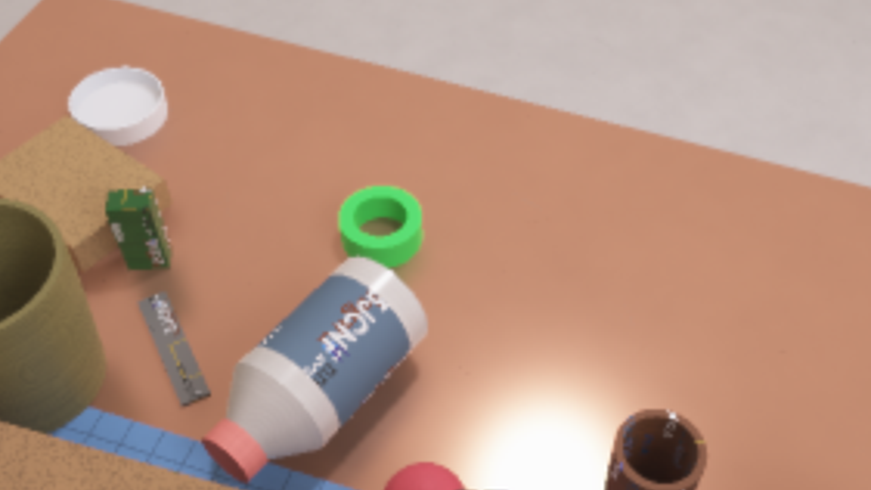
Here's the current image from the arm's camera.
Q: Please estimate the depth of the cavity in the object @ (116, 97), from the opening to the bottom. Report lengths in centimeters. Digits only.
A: 1
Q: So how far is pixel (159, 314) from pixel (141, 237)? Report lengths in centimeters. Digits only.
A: 4
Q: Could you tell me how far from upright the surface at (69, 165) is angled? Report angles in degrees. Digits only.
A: 90
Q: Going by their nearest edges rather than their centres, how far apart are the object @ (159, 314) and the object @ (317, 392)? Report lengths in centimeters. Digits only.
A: 3
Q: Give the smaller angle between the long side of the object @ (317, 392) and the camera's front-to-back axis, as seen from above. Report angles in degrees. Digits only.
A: 38
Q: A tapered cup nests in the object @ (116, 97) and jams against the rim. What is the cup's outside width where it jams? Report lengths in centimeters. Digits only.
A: 6
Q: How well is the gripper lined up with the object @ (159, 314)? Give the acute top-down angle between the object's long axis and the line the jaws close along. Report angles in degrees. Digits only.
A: 60
